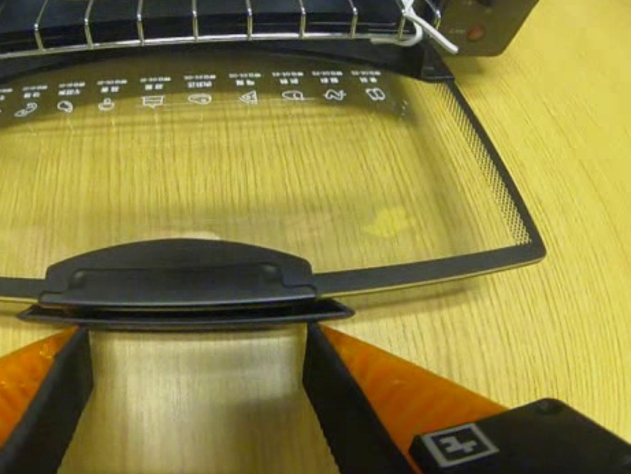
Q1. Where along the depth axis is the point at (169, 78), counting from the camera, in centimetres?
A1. 20.2 cm, roughly.

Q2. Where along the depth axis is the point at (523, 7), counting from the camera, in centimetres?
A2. 18.7 cm, roughly.

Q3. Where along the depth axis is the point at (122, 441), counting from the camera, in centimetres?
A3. 14.1 cm, roughly.

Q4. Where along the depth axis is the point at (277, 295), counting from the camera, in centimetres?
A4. 12.6 cm, roughly.

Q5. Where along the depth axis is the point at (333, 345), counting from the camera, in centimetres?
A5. 14.2 cm, roughly.

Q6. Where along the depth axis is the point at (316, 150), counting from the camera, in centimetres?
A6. 20.1 cm, roughly.

